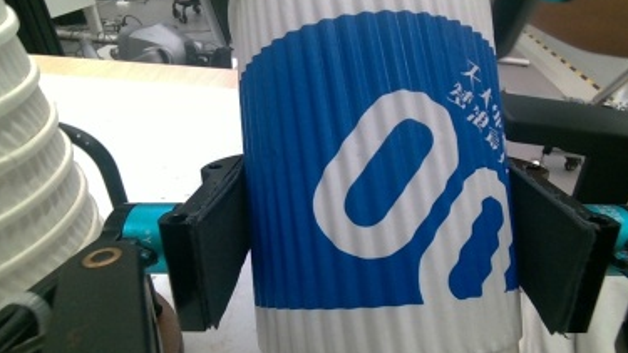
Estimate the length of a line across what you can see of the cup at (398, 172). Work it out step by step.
Actual size ≈ 6.0 cm
Edge pixels: (248, 186), (505, 163)
Size in pixels = sqrt((505 - 248)^2 + (186 - 163)^2) = 258 px
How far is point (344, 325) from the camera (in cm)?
7.2
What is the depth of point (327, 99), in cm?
7.5
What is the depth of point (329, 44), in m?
0.076
